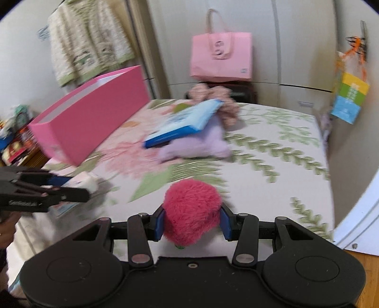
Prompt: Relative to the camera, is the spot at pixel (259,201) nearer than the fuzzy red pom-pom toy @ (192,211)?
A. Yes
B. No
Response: B

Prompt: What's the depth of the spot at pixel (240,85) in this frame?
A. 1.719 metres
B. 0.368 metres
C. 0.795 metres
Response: C

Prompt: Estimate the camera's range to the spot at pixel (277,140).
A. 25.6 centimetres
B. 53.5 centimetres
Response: A

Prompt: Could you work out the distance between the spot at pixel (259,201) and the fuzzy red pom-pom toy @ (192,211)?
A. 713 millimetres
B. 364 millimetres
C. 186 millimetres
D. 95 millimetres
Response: D

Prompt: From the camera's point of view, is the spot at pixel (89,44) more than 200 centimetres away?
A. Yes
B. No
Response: B

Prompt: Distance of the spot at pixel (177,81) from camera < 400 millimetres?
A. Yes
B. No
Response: B

